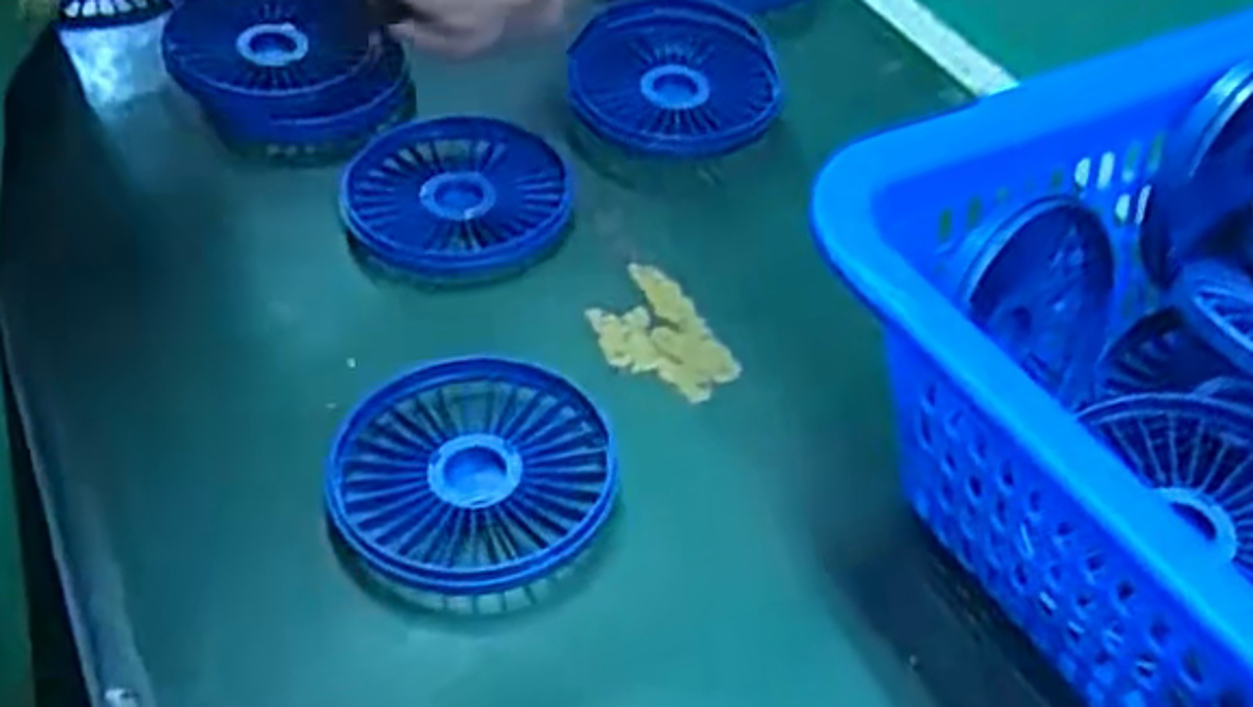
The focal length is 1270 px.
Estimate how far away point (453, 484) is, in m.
0.397
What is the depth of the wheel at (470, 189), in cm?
51.1
